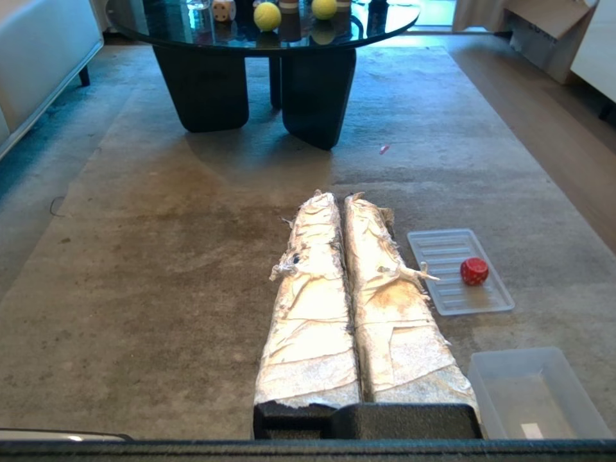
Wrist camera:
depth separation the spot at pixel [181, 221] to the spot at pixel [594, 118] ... 52 cm.
